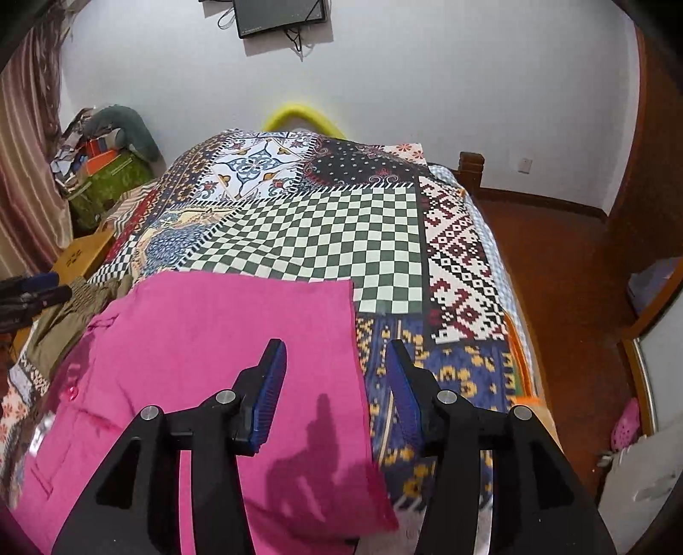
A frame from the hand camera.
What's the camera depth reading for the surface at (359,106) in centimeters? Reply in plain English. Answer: Close to 103.3 cm.
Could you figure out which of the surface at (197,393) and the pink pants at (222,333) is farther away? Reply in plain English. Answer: Farther: the pink pants at (222,333)
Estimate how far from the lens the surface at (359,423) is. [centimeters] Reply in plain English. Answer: Maybe 16.0 cm.
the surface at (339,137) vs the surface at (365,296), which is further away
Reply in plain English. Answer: The more distant is the surface at (339,137).
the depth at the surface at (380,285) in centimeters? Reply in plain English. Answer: The camera is 25.0 cm from the surface at (380,285).
